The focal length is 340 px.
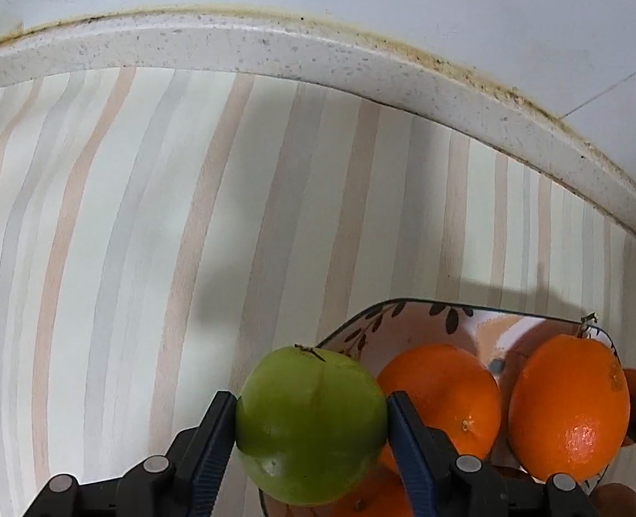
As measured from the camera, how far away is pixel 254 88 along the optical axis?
0.188 metres

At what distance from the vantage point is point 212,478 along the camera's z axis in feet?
0.243

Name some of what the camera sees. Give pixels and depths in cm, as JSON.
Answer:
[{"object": "green apple", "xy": [307, 431], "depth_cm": 8.6}, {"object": "floral bowl", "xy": [352, 336], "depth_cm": 14.8}, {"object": "striped mat", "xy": [112, 264], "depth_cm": 15.7}]

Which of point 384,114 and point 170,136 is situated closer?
point 170,136

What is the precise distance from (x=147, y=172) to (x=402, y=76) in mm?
152

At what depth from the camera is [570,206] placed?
8.61 inches

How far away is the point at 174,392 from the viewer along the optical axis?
0.497 feet

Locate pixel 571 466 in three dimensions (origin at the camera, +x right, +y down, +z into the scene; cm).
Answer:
(12.7, 9.4, 10.8)

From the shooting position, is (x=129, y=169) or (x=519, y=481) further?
(x=129, y=169)

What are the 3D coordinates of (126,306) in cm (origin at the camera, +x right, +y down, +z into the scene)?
(-9.9, 2.2, 15.5)

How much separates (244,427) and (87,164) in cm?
17.2

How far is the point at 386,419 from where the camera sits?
100 millimetres

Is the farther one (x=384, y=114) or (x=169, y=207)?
(x=384, y=114)

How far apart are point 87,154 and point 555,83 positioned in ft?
0.915

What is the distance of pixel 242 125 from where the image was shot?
182 mm

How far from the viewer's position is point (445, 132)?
8.05 inches

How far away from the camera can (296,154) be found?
0.184m

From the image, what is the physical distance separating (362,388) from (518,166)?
206mm
